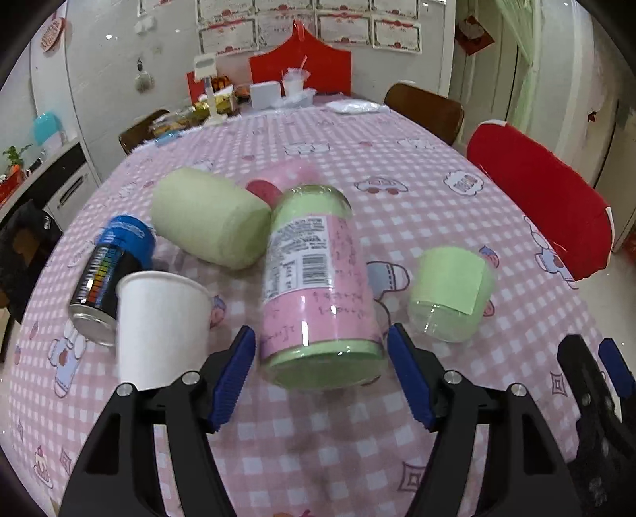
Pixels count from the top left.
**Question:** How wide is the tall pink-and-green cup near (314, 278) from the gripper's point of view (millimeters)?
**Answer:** 58

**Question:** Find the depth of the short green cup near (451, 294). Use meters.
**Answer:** 0.132

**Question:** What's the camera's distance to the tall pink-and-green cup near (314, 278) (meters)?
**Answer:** 0.121

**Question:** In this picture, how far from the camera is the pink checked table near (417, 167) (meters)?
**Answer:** 0.351

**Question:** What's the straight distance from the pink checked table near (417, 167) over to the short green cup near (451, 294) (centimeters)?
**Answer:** 29.1

